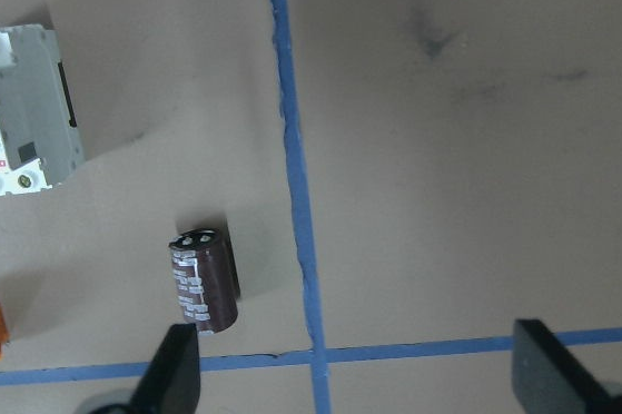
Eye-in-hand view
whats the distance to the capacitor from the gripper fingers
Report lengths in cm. ~13.4 cm
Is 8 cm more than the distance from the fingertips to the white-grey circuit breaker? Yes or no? no
